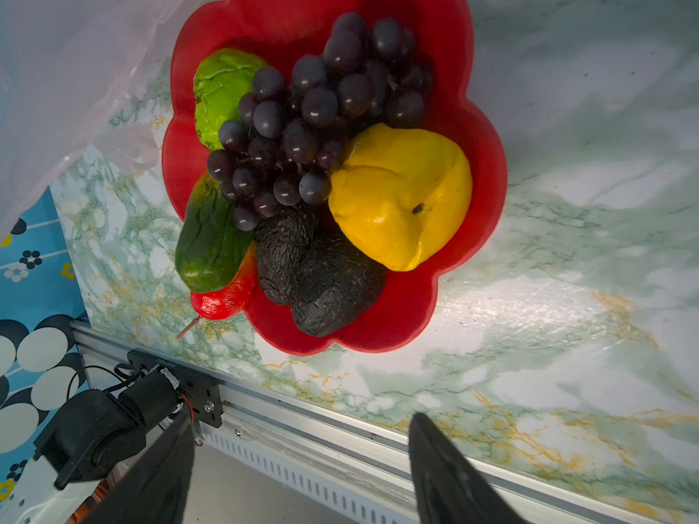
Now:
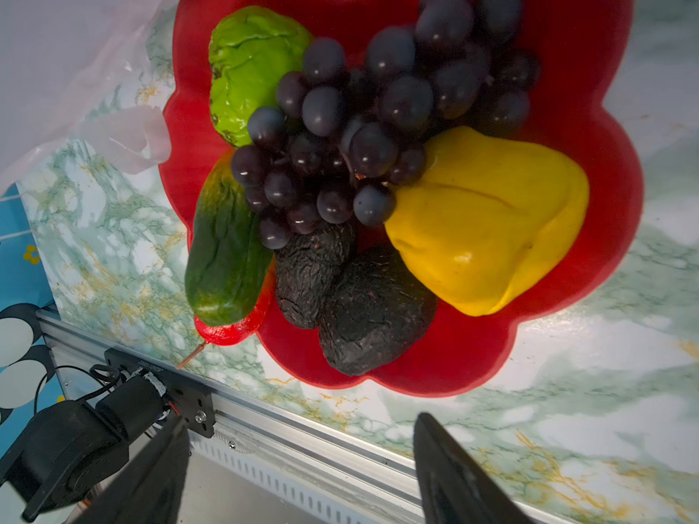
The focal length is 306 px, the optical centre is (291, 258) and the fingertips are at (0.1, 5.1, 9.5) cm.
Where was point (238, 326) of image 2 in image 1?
[225, 301]
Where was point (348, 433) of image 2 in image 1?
[335, 410]
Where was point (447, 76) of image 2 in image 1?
[346, 85]
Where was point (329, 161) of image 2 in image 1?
[283, 159]
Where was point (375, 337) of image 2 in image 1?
[327, 297]
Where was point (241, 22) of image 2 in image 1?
[215, 61]
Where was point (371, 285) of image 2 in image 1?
[325, 257]
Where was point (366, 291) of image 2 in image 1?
[321, 262]
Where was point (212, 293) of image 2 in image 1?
[193, 261]
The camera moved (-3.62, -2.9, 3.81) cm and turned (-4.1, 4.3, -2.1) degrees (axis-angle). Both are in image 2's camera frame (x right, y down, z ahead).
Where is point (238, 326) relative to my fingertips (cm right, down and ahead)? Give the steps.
In image 1: (225, 301)
Lens distortion: small
Corrected for the turn = (225, 301) rotated by (4.1, -4.3, 2.1) degrees = (200, 277)
Parallax in y = 277 - 326 = -49 px
Pixels from centre = 277 - 258 = 19 px
Depth = (focal length * move down - pixels from centre * move ahead) / parallax = (306 * (-2.9) - 19 * 3.81) / (-49) = (-887.4 - 72.39) / (-49) = -959.79 / (-49) = 19.6 cm
Right of the camera ≈ -3.4 cm
Down from the camera ≈ 4.1 cm
Offset = (right, down, depth) - fingertips = (-3.4, 4.1, 19.6) - (0.1, 5.1, 9.5) = (-3.5, -1.0, 10.1) cm
Between the fingers? no
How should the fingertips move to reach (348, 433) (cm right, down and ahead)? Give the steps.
In image 1: (335, 410)
Lens distortion: small
Corrected for the turn = (335, 410) rotated by (4.1, -4.3, 2.1) degrees = (306, 384)
Parallax in y = 384 - 433 = -49 px
Pixels from centre = 384 - 258 = 126 px
Depth = (focal length * move down - pixels from centre * move ahead) / parallax = (306 * (-2.9) - 126 * 3.81) / (-49) = (-887.4 - 480.06) / (-49) = -1367.46 / (-49) = 27.9 cm
Right of the camera ≈ 5.1 cm
Down from the camera ≈ 14.9 cm
Offset = (right, down, depth) - fingertips = (5.1, 14.9, 27.9) - (0.1, 5.1, 9.5) = (5.0, 9.8, 18.4) cm
Between the fingers? no
